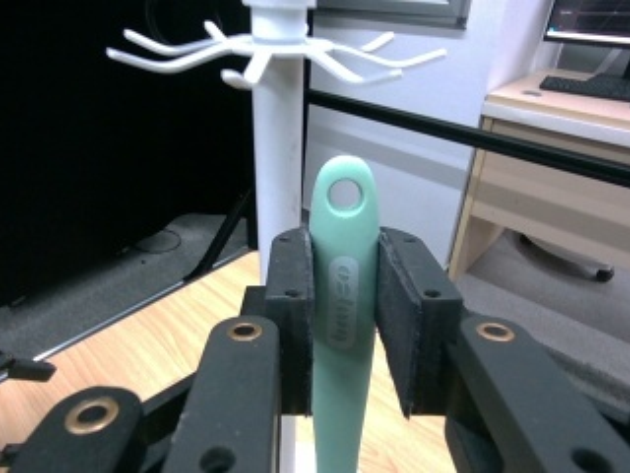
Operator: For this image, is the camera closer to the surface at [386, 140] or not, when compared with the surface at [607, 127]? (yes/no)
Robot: no
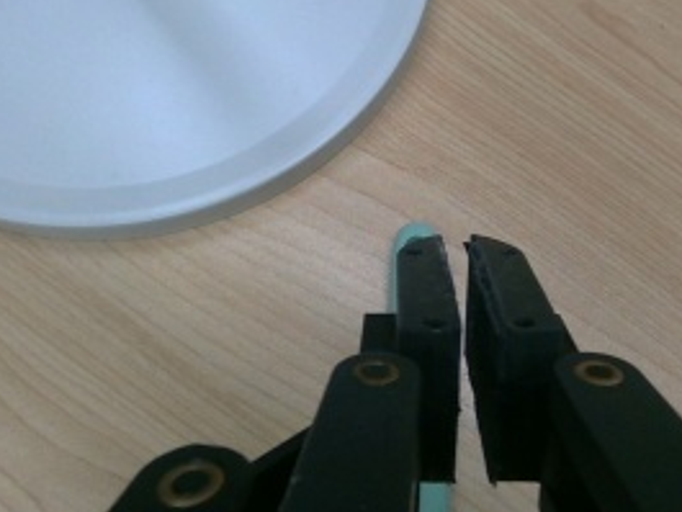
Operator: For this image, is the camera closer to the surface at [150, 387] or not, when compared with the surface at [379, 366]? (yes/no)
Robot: no
